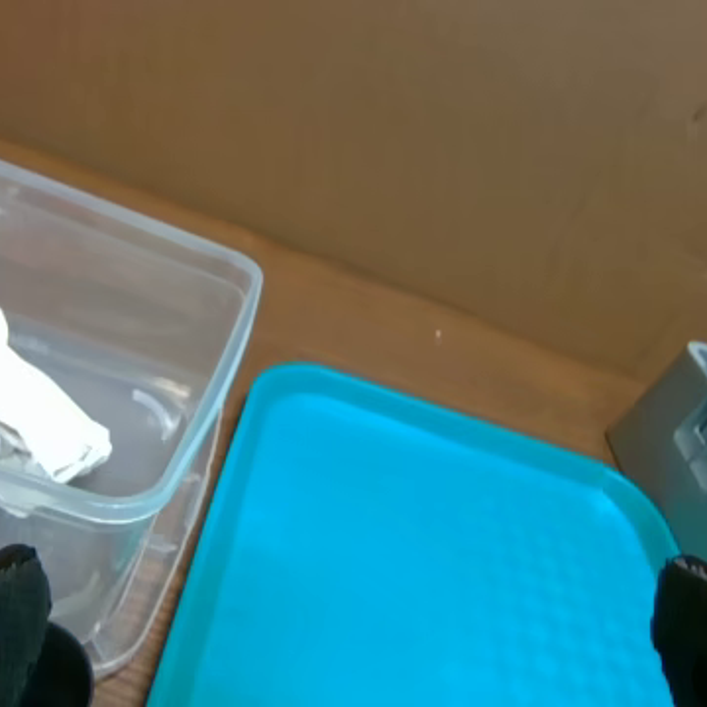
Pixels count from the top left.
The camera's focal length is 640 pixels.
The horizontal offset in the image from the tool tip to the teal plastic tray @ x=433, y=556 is 1.8in right.
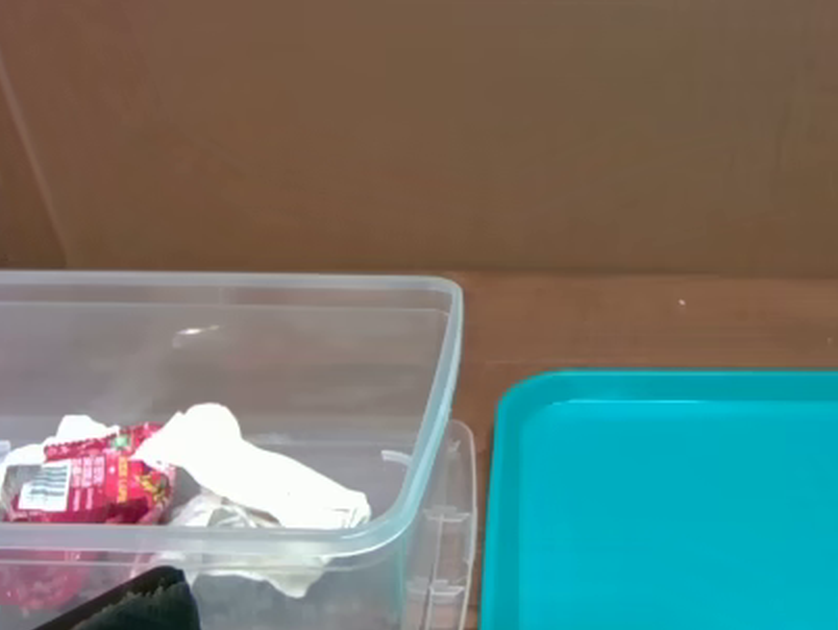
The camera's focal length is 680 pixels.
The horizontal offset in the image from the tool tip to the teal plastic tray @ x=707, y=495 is 3.9in right.
